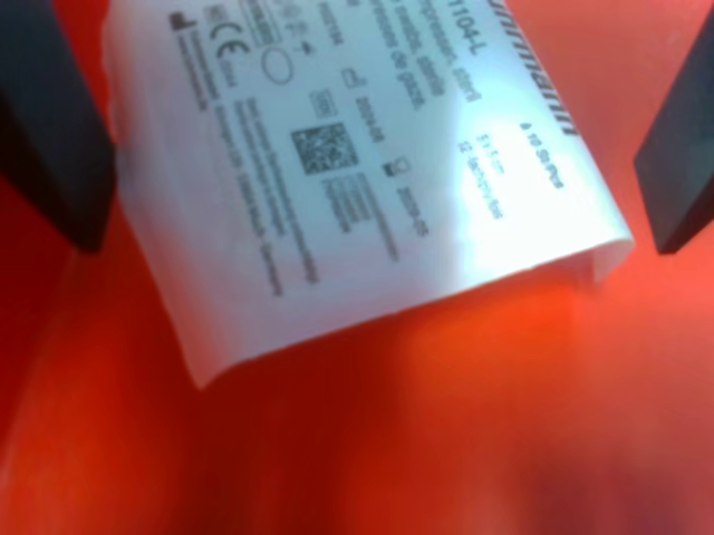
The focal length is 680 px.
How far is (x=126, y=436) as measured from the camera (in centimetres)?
10.7

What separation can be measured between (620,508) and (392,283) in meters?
0.050

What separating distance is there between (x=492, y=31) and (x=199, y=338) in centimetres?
6.8

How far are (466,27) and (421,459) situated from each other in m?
0.070

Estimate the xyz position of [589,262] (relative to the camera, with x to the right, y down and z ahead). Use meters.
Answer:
(0.042, 0.000, 0.123)

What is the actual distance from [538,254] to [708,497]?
0.047m

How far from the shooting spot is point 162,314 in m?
0.117

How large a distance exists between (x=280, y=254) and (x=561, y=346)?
53 millimetres

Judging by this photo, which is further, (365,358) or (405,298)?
(365,358)

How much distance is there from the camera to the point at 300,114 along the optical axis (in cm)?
10.2

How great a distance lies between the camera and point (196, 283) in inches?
3.60

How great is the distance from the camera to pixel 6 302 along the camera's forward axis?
0.111 m

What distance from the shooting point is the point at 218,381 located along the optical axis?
0.111 m

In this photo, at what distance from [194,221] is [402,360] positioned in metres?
0.042

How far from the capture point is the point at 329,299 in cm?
8.9

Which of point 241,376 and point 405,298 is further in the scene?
point 241,376

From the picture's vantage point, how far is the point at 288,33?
109 millimetres

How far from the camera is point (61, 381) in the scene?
0.364 ft

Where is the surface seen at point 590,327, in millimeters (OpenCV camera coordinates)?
(40, 11, 117)

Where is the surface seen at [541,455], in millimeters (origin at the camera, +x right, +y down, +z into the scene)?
(28, 30, 106)
